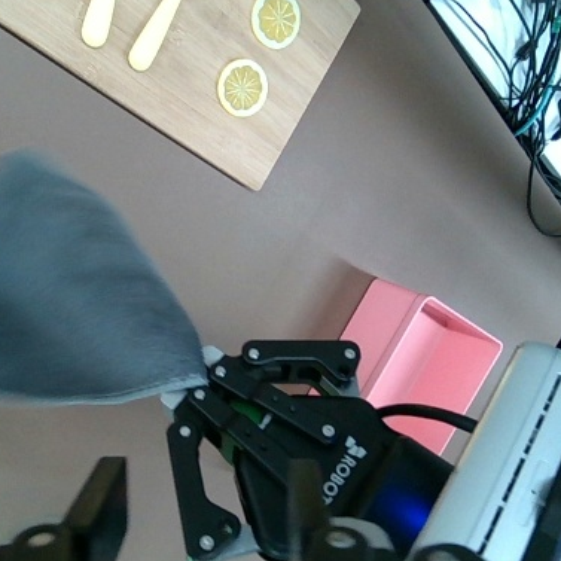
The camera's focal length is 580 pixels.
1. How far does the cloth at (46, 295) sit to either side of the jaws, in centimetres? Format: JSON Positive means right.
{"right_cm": -8.5}
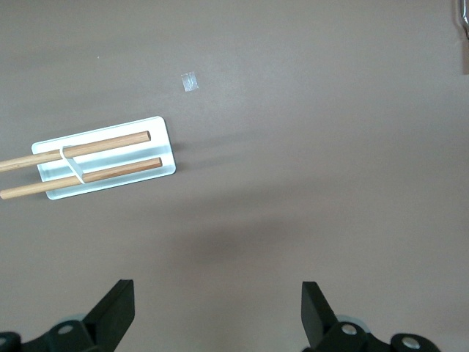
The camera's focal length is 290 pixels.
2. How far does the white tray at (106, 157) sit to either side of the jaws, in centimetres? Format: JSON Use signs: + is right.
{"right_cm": -22.5}
